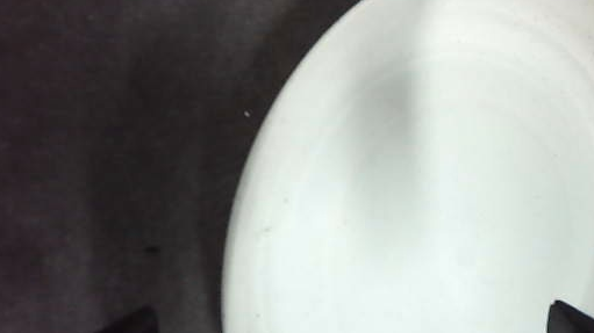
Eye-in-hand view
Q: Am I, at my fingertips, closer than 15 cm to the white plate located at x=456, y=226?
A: yes
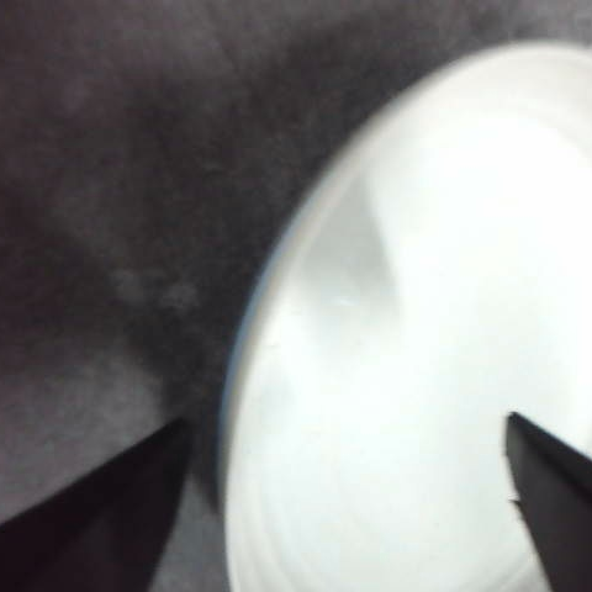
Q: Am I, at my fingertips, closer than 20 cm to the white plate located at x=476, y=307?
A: yes
